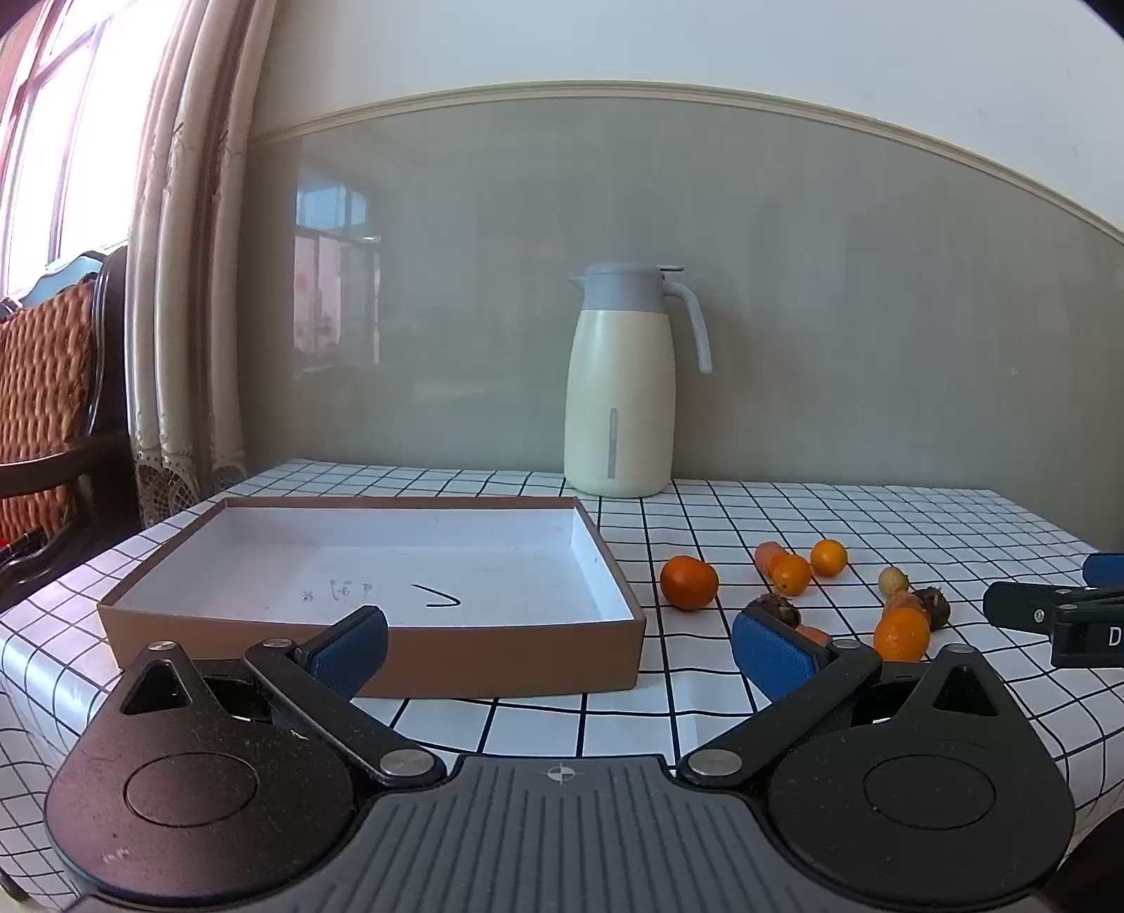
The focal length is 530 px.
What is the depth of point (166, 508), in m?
0.650
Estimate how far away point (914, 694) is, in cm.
6.7
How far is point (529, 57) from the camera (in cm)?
59.2
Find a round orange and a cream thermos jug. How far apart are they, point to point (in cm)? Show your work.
Round orange: pixel (688, 581), depth: about 35.6 cm
Cream thermos jug: pixel (622, 359), depth: about 58.0 cm
Offset across the image: about 21.0 cm
Depth offset = 58.0 - 35.6 = 22.4 cm
Total distance = sqrt(offset across the image^2 + depth offset^2) = sqrt(21.0^2 + 22.4^2) = 30.7 cm
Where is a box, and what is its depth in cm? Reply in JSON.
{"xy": [501, 597], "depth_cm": 38.0}
